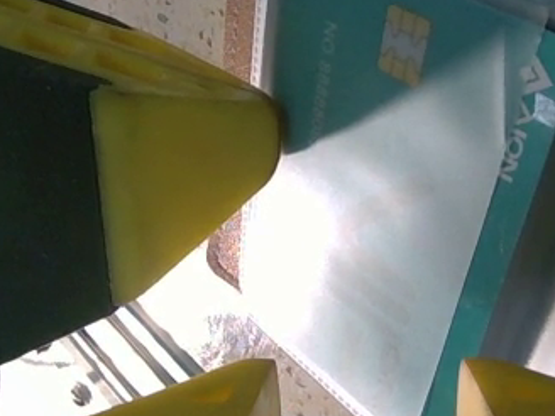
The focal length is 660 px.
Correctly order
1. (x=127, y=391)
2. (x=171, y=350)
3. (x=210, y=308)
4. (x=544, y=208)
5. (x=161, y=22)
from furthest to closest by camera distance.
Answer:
(x=127, y=391)
(x=171, y=350)
(x=210, y=308)
(x=161, y=22)
(x=544, y=208)

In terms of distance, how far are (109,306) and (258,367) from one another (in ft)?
0.093

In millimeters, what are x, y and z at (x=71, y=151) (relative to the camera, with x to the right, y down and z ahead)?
(-28, -8, 93)

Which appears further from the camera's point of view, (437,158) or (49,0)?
(49,0)

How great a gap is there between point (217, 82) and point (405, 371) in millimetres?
62

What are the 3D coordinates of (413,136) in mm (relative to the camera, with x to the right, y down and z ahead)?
(21, -11, 100)

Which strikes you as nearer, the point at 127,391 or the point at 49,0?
the point at 49,0

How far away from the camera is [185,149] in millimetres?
103

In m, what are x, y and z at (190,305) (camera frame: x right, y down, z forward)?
(-0.026, 0.030, 0.213)

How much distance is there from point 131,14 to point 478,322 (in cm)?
12.6

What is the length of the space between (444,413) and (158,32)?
11.6 cm

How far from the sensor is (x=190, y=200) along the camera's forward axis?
107 mm

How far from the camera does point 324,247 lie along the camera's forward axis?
0.418 ft

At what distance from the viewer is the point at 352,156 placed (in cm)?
11.2

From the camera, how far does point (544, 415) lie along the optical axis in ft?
0.234

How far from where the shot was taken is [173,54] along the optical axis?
0.125m

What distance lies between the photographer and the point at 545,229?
3.68 inches

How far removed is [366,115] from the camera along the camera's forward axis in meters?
0.107

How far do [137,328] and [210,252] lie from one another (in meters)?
0.085

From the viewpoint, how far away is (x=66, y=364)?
325 millimetres

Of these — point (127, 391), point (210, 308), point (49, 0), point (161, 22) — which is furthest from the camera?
point (127, 391)

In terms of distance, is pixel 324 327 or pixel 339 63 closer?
pixel 339 63
